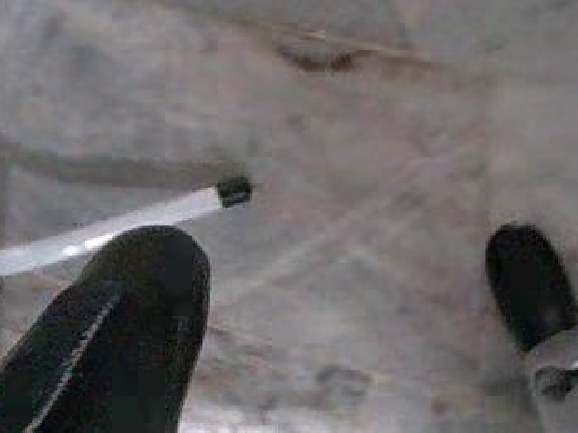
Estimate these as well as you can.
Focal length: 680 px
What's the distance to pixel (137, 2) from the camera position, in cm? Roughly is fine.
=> 72 centimeters
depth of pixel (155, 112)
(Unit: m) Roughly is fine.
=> 0.72 meters
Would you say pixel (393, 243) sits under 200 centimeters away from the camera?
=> yes
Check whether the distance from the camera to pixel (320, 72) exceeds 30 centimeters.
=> yes
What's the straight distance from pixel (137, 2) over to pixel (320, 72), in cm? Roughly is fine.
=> 20 centimeters
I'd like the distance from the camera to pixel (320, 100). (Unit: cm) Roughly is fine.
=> 67 centimeters
